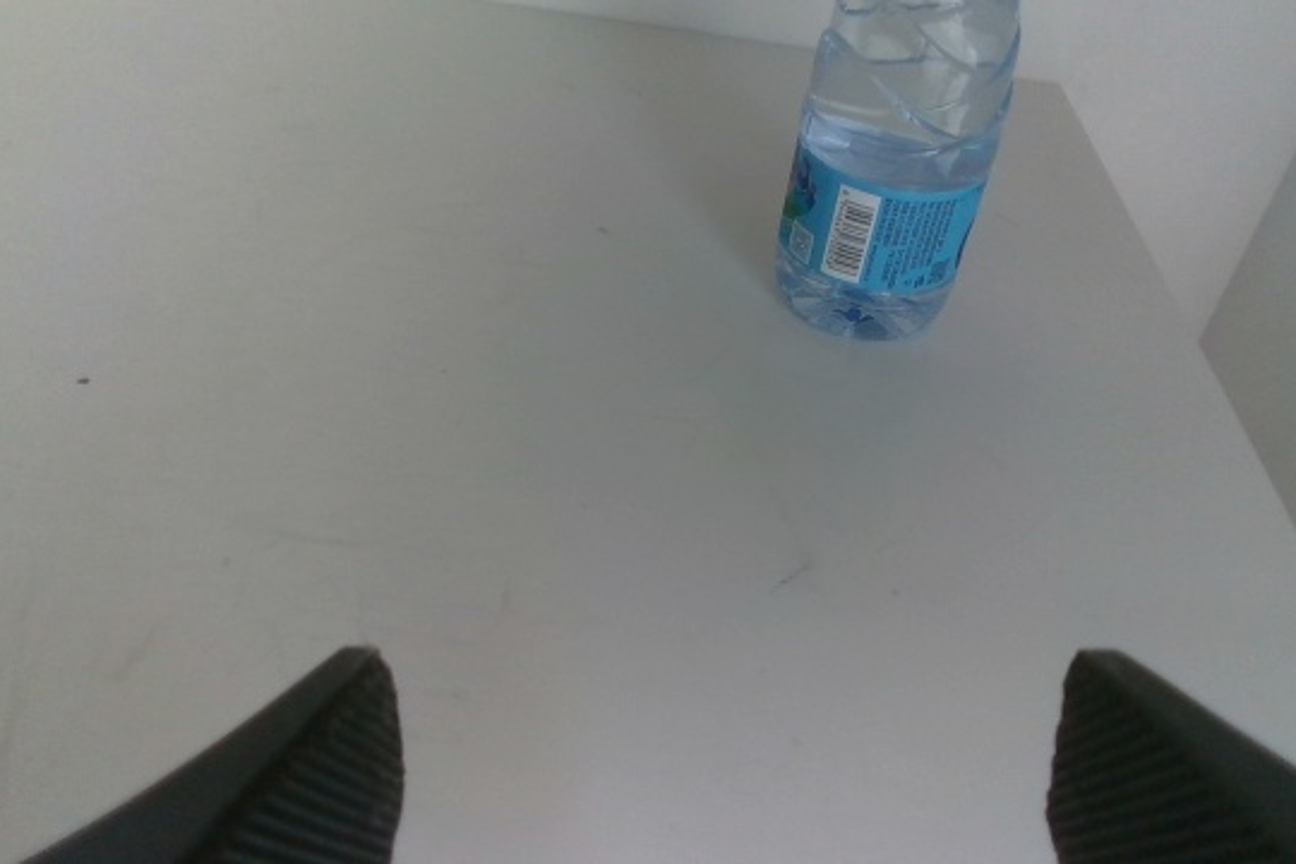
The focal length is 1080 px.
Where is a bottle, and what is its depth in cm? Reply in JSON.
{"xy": [903, 116], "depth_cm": 33.9}
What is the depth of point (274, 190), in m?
0.41
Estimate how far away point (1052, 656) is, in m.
0.30
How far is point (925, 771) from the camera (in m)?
0.27
